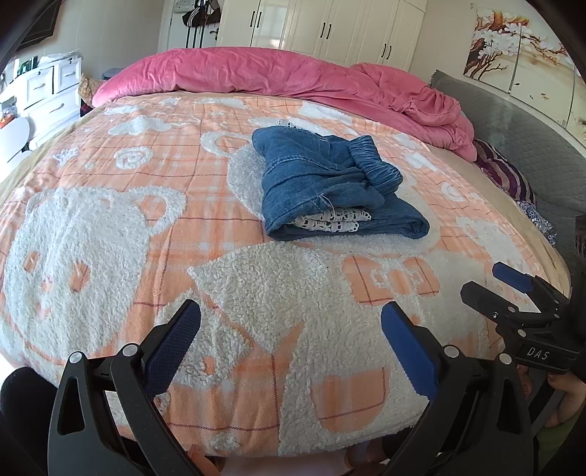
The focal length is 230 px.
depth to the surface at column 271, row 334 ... 0.134 m.
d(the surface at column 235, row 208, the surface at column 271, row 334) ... 0.121 m.
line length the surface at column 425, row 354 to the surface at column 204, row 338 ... 0.120 m.
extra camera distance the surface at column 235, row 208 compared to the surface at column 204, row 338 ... 0.082 m.
